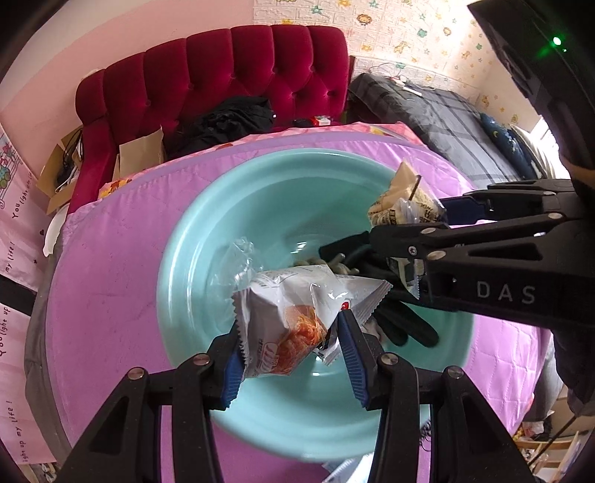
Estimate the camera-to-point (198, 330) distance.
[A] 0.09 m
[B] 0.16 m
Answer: [B]
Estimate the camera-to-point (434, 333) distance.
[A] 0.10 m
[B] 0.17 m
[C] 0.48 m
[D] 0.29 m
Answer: [B]
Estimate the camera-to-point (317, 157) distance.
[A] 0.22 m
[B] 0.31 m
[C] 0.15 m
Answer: [A]
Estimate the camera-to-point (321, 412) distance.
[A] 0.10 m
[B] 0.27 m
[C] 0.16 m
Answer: [C]
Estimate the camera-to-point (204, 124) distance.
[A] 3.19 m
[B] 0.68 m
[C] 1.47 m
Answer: [B]
